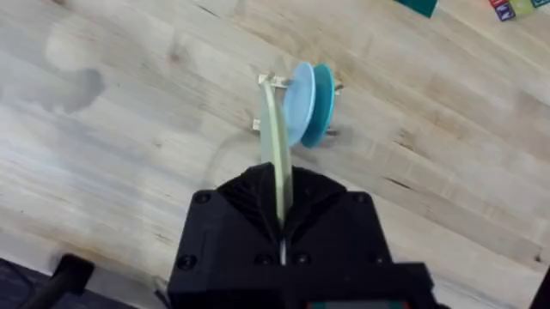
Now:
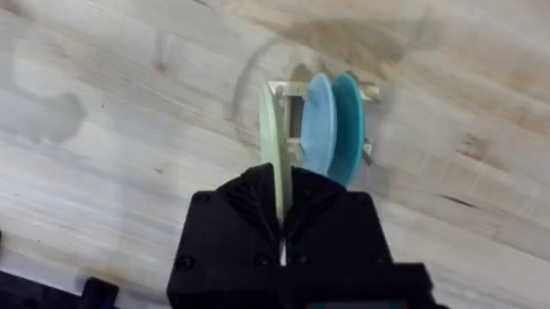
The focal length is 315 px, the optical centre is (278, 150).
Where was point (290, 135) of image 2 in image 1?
hidden
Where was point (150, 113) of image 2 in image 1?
[159, 94]
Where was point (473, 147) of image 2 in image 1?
[406, 139]
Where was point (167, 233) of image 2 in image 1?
[156, 207]
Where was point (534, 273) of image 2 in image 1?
[458, 248]
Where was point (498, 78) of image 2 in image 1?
[418, 89]
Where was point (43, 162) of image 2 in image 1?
[48, 131]
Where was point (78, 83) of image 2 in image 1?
[100, 64]
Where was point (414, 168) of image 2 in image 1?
[366, 154]
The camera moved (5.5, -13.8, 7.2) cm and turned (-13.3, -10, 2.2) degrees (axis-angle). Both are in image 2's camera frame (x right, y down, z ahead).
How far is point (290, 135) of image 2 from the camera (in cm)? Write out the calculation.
Match in image 1: hidden, so can't triangulate
Estimated depth: about 37.7 cm
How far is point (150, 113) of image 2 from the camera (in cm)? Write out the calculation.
Match in image 1: (159, 94)
Lens distortion: small
Corrected for the turn = (159, 94) rotated by (13.3, 10, -2.2) degrees = (209, 23)
Shift in y = 23 - 113 = -90 px
Pixels from centre = 23 - 150 = -127 px
Depth = (focal length * move down - pixels from centre * move ahead) / shift = (315 * (-13.8) - (-127) * 7.2) / (-90) = (-4347 - (-914.4)) / (-90) = -3432.6 / (-90) = 38.1 cm
